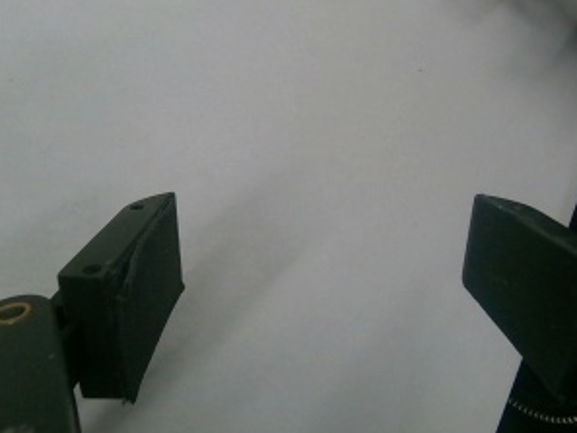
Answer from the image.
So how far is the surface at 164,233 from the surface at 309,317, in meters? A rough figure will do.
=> Roughly 0.08 meters in a straight line.
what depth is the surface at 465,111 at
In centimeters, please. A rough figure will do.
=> Approximately 23 centimeters.
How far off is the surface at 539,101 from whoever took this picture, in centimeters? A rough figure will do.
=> It's 27 centimeters away.
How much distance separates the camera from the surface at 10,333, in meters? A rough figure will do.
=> The surface at 10,333 sits about 0.06 meters away.
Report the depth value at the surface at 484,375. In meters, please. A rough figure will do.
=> The depth is 0.17 meters.
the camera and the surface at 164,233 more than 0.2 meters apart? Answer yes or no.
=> No
